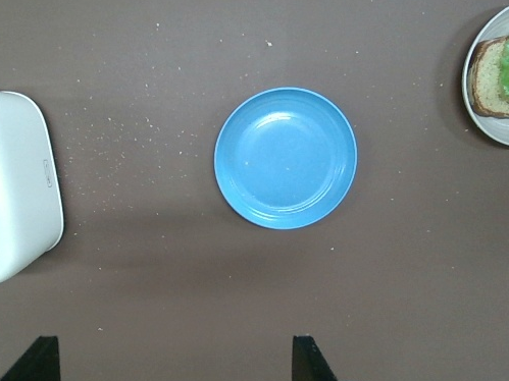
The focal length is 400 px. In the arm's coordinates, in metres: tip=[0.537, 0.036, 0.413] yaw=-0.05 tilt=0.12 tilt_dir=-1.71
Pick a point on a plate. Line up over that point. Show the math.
Plate: at (286, 150)
Going straight down, the gripper lands at: (197, 178)
Gap right in the picture ≈ 0.126 m
Gap up in the picture ≈ 0.038 m
Picture right, in the arm's axes = (cos(yaw), sin(yaw)) = (cos(-0.05), sin(-0.05)) = (0.999, -0.050)
Picture up, in the arm's axes = (-sin(yaw), cos(yaw)) = (0.050, 0.999)
Move = gap right * picture right + gap up * picture up = 0.126 * (0.999, -0.050) + 0.038 * (0.050, 0.999) = (0.128, 0.032) m
Target = tip + move = (0.537, 0.036) + (0.128, 0.032) = (0.665, 0.068) m
Distance to move = sqrt(0.128^2 + 0.032^2) = 0.132 m
Already lined up (within 0.02 m)? 0.132 >= 0.02, so no
